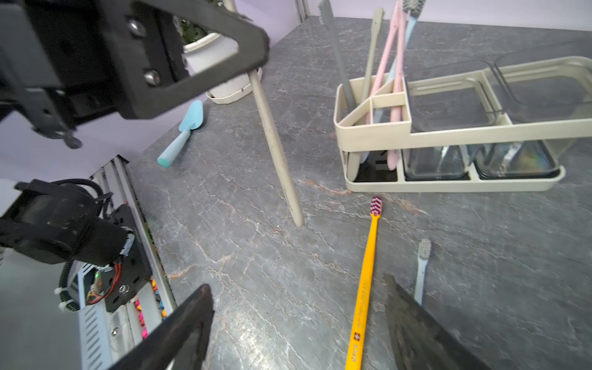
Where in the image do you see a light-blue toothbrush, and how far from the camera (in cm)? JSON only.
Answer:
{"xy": [421, 272], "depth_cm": 21.8}

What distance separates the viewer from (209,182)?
40.0 centimetres

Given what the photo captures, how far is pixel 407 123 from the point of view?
0.191 metres

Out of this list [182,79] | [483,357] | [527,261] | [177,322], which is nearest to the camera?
[177,322]

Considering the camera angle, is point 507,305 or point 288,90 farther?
point 288,90

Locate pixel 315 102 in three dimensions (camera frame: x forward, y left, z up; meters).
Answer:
(0.435, -0.038, 0.151)

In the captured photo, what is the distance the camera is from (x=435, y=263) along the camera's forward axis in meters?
0.224

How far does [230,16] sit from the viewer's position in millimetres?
100

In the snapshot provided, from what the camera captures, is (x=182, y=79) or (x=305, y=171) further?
(x=305, y=171)

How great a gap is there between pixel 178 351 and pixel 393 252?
22.8 cm

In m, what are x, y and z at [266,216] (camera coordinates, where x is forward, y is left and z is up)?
(0.319, 0.047, -0.053)

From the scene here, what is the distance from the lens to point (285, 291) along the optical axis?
0.829 feet

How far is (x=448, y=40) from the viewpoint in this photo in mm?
416

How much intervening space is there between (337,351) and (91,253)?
367 millimetres

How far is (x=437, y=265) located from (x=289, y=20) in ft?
2.588

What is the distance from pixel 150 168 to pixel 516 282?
0.632 m

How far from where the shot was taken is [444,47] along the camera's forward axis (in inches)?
16.13

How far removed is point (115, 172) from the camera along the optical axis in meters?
0.518
